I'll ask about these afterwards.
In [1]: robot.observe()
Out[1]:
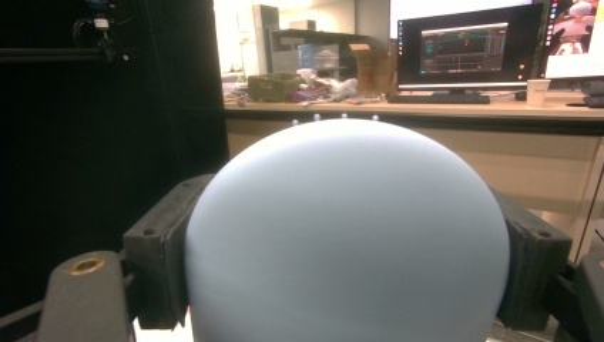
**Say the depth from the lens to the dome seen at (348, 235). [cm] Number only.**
6.5

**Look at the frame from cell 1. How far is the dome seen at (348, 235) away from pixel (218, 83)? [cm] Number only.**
129.1

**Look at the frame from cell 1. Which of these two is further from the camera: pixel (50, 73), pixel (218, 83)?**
pixel (218, 83)

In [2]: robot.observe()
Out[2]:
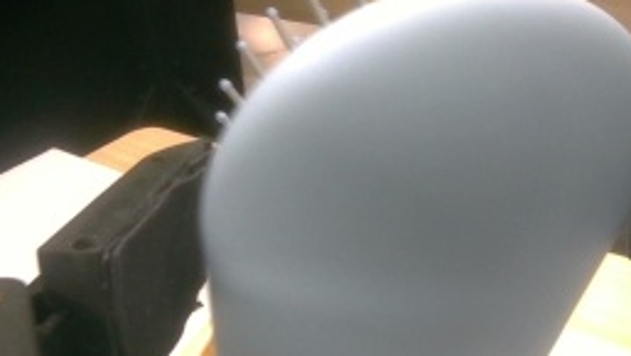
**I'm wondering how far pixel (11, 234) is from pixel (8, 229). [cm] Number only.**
0.8

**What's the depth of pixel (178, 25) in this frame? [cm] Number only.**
137.8

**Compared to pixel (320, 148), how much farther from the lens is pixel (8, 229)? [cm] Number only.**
34.7

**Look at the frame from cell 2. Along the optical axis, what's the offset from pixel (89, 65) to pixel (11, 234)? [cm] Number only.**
-93.0

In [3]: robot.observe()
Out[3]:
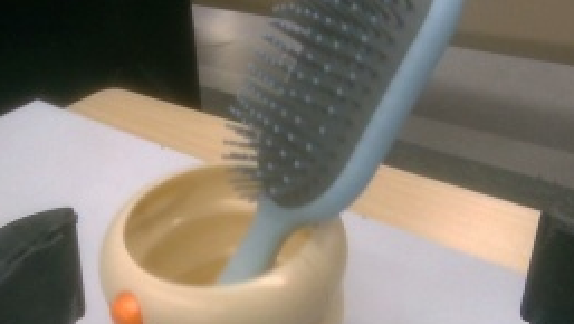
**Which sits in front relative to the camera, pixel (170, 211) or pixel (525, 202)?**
pixel (170, 211)

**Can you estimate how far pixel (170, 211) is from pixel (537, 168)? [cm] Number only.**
161.0

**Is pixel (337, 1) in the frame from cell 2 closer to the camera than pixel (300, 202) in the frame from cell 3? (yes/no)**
no

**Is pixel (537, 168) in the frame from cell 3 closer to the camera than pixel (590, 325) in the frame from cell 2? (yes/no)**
no

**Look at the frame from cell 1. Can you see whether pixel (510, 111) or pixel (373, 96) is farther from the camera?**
pixel (373, 96)

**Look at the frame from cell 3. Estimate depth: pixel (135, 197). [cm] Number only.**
21.2

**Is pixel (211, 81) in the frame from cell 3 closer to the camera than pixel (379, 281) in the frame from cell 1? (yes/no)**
no

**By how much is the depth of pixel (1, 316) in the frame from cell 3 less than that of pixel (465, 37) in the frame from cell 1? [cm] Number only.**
143.1

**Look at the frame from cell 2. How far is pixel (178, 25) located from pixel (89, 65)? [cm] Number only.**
22.9

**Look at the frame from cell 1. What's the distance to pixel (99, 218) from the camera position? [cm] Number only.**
117.3

